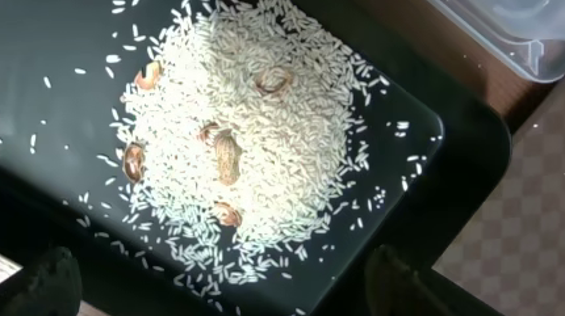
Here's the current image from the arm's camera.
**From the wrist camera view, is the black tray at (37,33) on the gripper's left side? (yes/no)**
yes

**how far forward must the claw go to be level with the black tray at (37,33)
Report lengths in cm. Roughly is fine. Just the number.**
14

